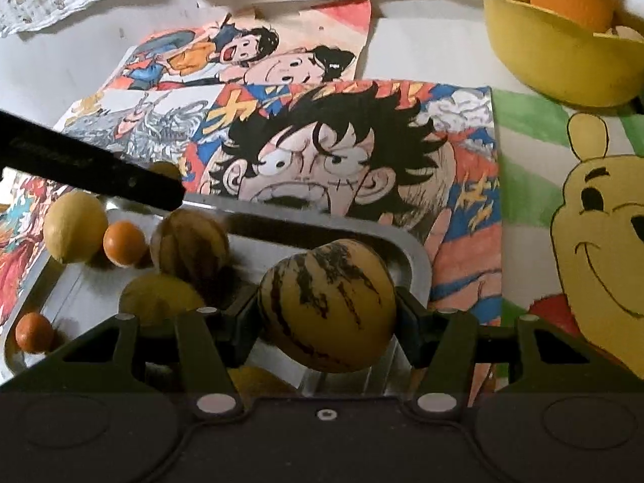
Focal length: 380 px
Query: Does moving the yellow bowl at <581, 67> to the image centre require decreasing its x-coordinate? Answer in JSON.
Result: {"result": "yes"}
Query: Which way, right or left, should you tell someone standing in front of the camera and facing it to turn so the yellow bowl at <581, 67> is straight ahead? Answer in JSON.
Result: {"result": "left"}
